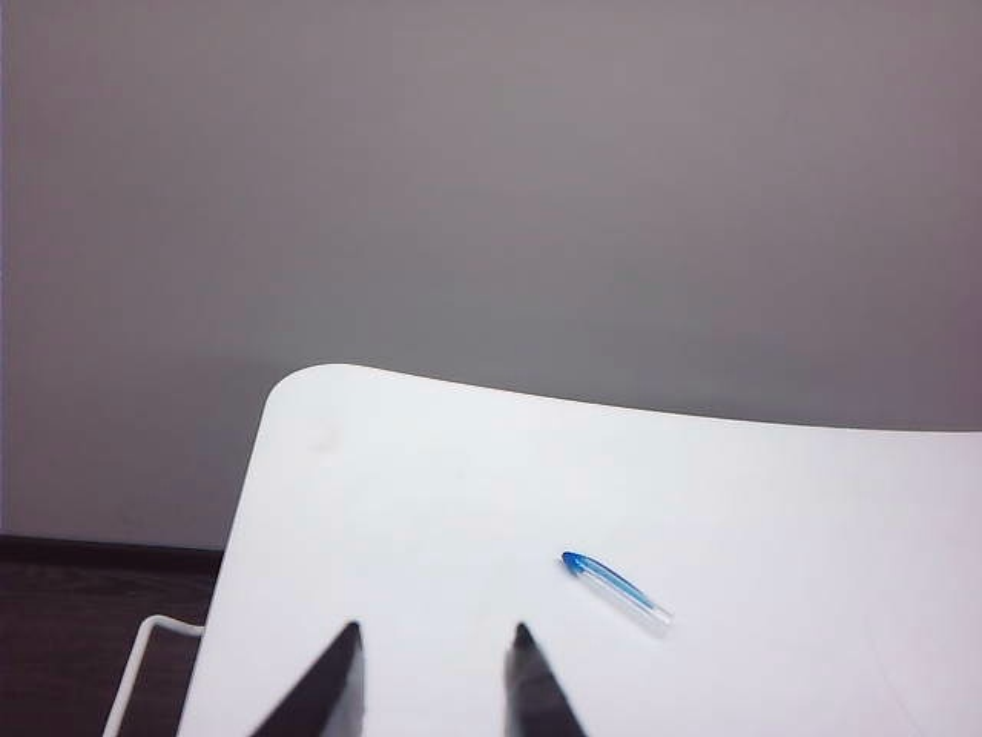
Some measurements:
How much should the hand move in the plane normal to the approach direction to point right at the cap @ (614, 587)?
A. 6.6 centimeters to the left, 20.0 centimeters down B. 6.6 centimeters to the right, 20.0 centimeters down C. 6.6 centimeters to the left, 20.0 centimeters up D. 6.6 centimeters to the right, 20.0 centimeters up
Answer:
B.
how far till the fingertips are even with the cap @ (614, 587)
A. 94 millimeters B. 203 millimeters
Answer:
B.
